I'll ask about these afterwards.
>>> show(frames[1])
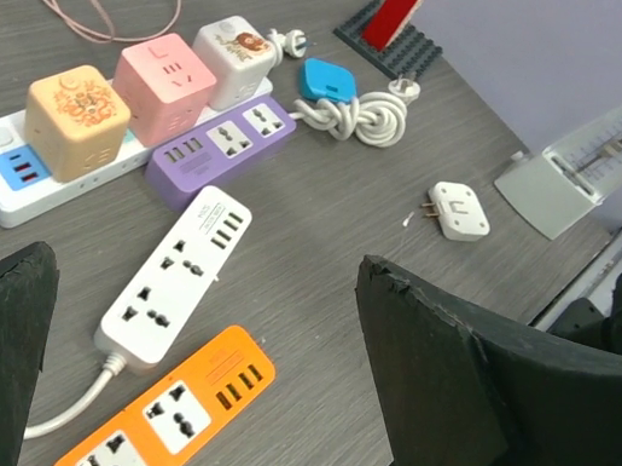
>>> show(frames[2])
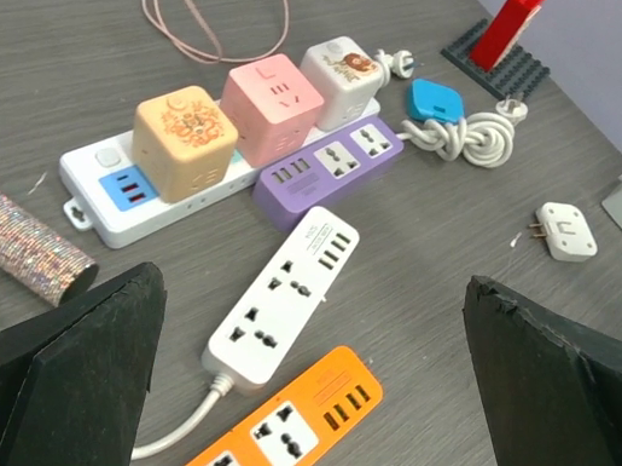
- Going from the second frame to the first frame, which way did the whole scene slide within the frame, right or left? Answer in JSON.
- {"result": "left"}
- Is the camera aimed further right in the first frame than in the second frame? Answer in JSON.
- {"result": "yes"}
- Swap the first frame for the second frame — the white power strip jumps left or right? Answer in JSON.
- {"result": "right"}
